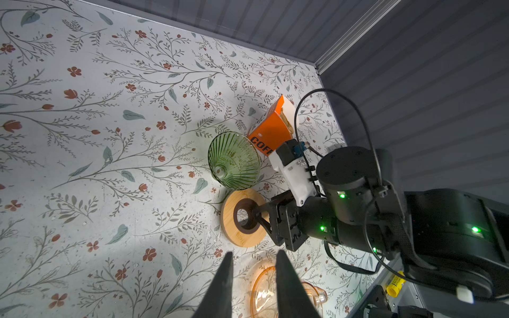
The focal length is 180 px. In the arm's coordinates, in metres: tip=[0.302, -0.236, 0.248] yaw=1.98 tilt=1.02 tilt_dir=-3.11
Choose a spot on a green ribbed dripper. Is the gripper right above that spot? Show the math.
Green ribbed dripper: pixel (234, 159)
Going straight down, the gripper lands at: (174, 256)
Error right in the picture ≈ 0.075 m
Error up in the picture ≈ 0.156 m
Picture right, in the arm's axes = (cos(yaw), sin(yaw)) = (cos(1.98), sin(1.98)) = (-0.398, 0.917)
Picture up, in the arm's axes = (-sin(yaw), cos(yaw)) = (-0.917, -0.398)
Move = error right × picture right + error up × picture up = 0.075 × (-0.398, 0.917) + 0.156 × (-0.917, -0.398) = (-0.173, 0.007) m
New position = tip + move = (0.302, -0.236) + (-0.173, 0.007) = (0.129, -0.229) m
Length of the move = √((-0.173)² + 0.007²) = 0.173 m
Lined up (within 0.02 m)? 0.173 ≥ 0.02, so no
